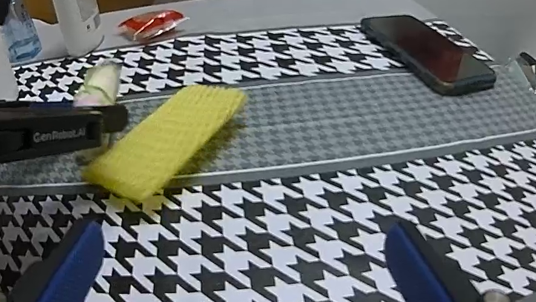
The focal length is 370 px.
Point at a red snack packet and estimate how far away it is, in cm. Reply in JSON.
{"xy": [143, 28], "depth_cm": 42.1}
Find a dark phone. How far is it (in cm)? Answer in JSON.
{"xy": [446, 66], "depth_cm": 30.9}
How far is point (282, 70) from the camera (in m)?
0.348
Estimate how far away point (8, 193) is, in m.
0.234
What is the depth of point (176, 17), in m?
0.440
